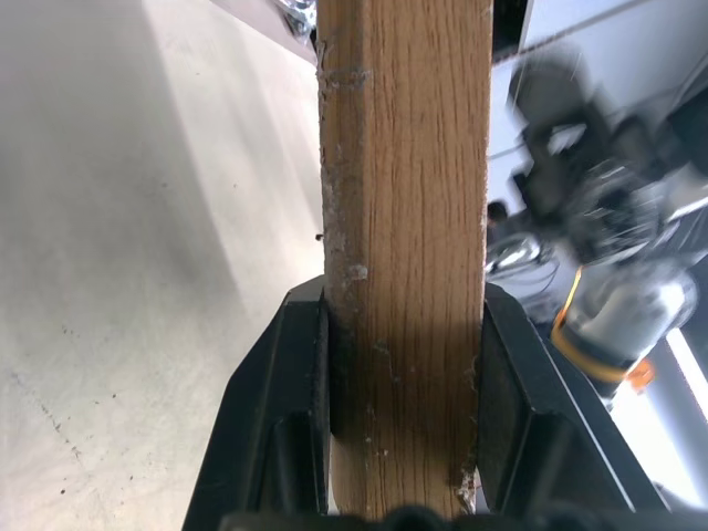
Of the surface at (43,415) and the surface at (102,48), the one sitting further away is the surface at (102,48).
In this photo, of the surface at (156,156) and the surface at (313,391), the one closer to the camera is the surface at (313,391).
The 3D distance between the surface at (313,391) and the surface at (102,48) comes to 22.5 cm.
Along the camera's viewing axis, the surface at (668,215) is 19.7 cm out.
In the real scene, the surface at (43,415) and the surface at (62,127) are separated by 11.3 cm, point to point.
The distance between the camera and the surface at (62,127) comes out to 17.5 cm.
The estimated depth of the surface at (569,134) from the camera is 19.9 cm.
